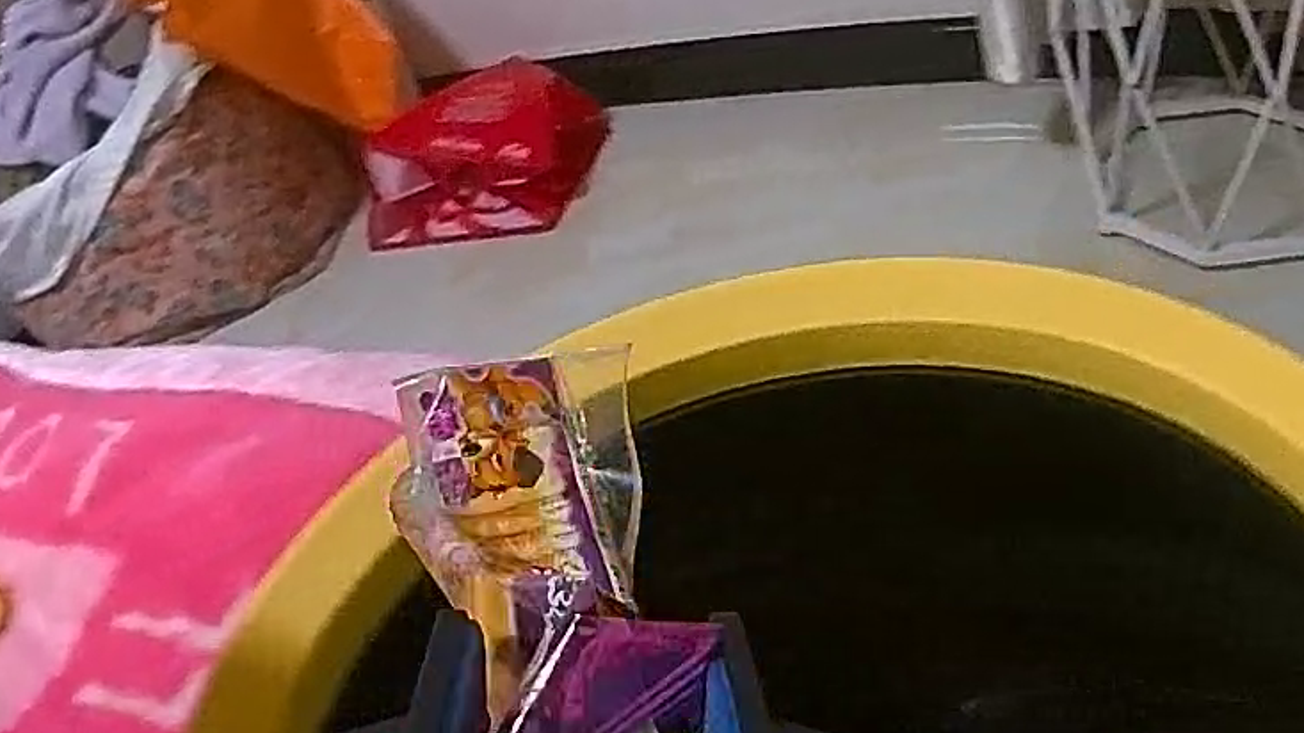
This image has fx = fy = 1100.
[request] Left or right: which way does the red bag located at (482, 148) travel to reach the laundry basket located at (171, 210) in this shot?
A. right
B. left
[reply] B. left
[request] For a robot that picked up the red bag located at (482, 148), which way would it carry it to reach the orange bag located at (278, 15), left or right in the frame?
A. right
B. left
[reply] B. left
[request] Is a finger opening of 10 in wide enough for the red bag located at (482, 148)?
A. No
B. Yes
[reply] A. No
